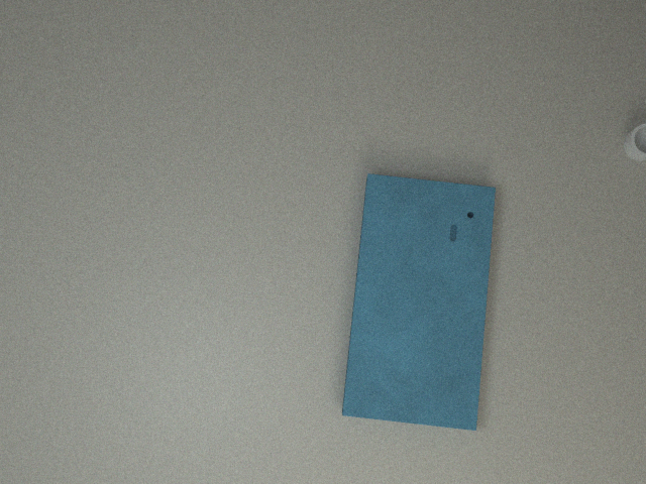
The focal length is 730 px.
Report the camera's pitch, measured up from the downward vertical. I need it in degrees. 8 deg.
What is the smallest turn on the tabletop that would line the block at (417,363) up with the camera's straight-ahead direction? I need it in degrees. 5 deg.
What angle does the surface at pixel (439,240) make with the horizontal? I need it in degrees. 0 deg.
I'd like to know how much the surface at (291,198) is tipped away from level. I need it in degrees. 0 deg.
